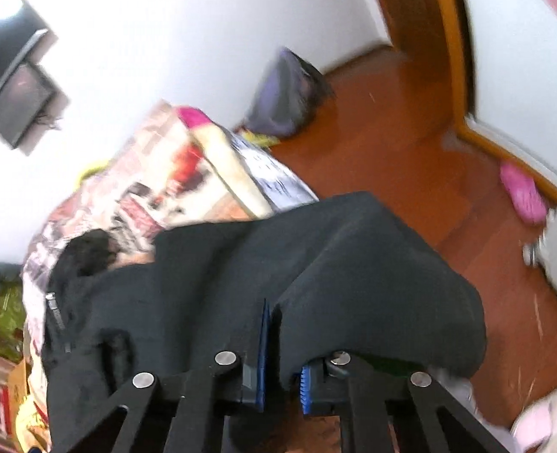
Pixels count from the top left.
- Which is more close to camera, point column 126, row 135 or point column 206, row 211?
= point column 206, row 211
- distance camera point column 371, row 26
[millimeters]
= 1389
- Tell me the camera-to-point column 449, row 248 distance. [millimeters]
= 670
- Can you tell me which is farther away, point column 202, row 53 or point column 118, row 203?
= point column 202, row 53
